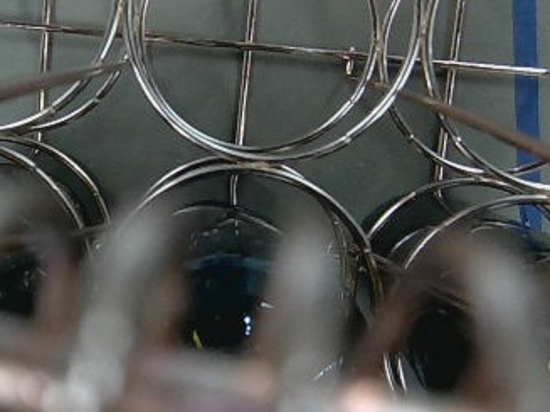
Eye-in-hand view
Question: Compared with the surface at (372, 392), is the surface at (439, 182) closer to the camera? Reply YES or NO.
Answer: NO

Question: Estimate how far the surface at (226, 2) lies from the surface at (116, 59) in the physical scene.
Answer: roughly 5.3 cm

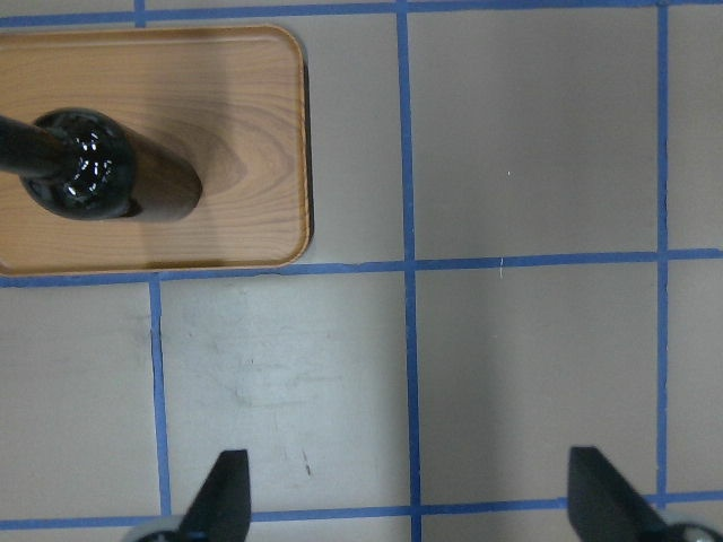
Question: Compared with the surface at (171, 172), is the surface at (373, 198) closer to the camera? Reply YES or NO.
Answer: NO

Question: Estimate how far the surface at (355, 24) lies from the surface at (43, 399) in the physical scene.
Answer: roughly 46.0 cm

